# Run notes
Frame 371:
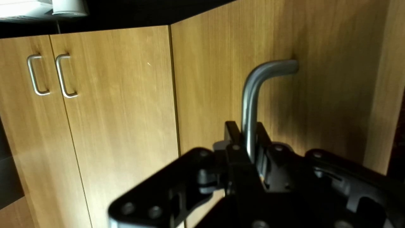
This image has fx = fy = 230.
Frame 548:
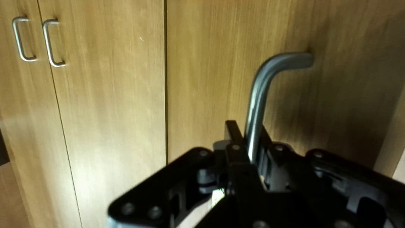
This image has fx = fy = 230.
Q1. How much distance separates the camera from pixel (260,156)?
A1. The camera is 5.7 inches from pixel (260,156).

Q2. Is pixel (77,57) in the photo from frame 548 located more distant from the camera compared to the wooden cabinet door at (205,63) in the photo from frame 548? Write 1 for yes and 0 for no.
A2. 1

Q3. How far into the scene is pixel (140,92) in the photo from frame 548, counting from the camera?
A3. 19.5 inches from the camera.

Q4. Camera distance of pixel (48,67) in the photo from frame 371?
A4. Roughly 23.4 inches from the viewpoint.

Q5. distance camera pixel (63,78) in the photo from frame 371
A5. 21.4 inches from the camera.

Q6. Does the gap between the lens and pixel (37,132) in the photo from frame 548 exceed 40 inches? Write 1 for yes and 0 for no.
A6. 0

